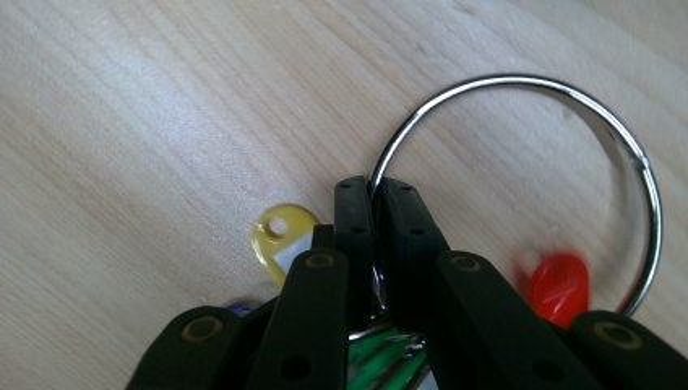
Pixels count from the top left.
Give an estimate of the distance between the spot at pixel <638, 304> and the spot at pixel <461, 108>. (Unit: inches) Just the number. 3.5
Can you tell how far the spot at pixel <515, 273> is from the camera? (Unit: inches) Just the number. 4.5
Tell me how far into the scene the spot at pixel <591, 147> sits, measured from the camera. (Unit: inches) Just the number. 4.2
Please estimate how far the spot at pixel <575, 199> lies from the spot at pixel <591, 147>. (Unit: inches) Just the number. 0.6
